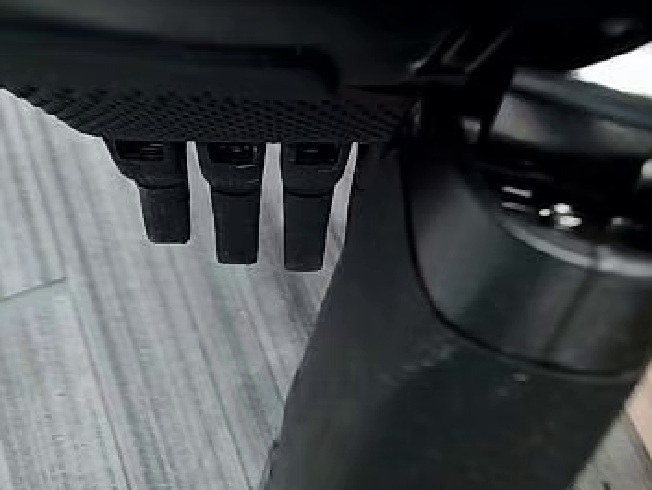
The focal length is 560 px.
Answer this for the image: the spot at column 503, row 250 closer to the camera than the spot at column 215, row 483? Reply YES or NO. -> YES
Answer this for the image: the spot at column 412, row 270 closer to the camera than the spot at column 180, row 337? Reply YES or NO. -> YES
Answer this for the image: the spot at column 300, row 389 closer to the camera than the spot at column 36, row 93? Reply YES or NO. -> NO
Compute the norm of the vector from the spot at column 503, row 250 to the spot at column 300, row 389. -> 4.3 cm
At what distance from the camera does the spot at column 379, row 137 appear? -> 7.6 cm
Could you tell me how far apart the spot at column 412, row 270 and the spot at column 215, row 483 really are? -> 49.8 cm
